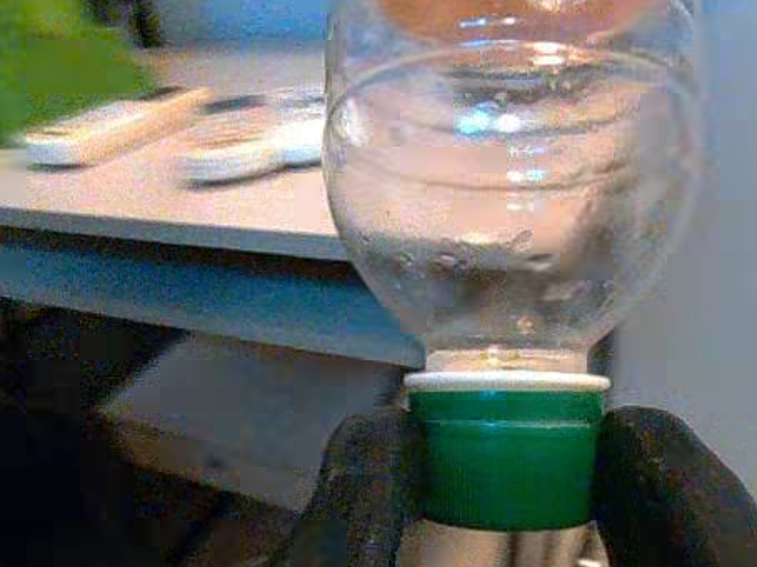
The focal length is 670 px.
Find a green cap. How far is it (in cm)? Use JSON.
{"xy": [511, 452], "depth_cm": 9.0}
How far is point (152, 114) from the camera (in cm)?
45.1
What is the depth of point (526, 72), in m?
0.096
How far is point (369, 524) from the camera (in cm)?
6.8
